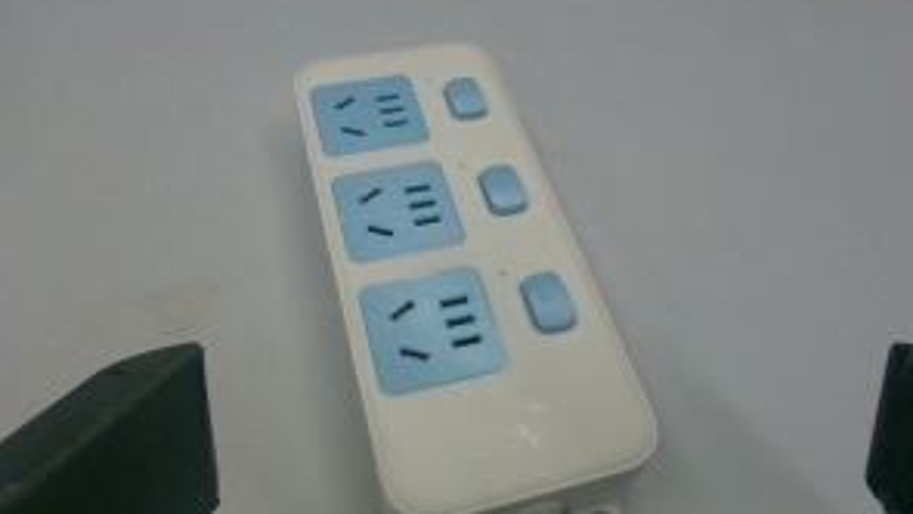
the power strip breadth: 0.068 m
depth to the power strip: 0.167 m
